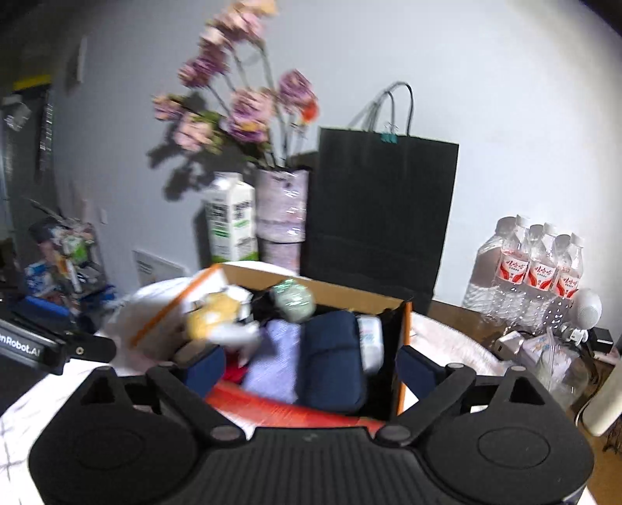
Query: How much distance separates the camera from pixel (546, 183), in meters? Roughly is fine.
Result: 0.38 meters
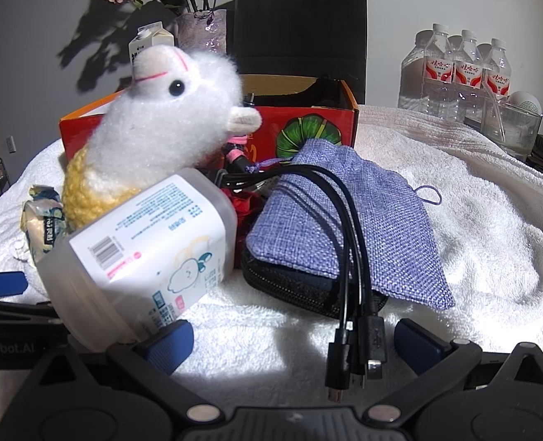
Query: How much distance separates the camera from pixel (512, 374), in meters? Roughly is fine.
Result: 0.05 meters
